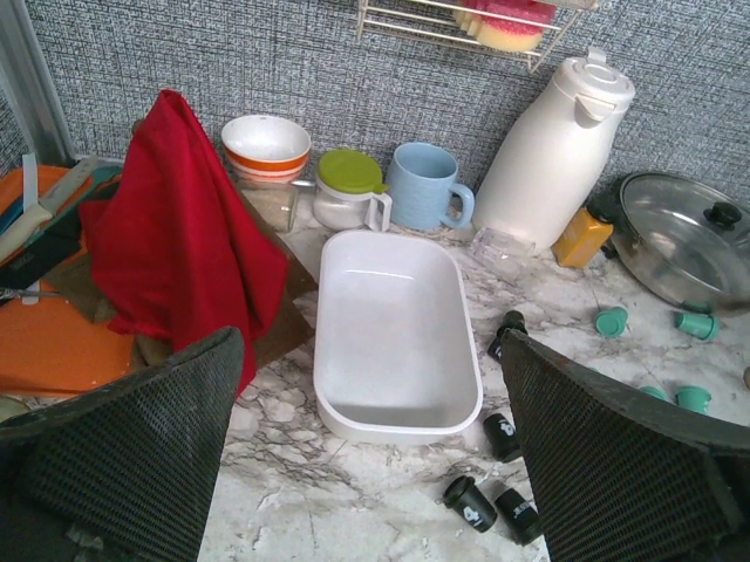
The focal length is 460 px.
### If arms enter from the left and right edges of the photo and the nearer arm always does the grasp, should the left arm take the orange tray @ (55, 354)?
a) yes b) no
a

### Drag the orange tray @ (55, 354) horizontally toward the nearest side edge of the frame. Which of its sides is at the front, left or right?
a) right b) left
b

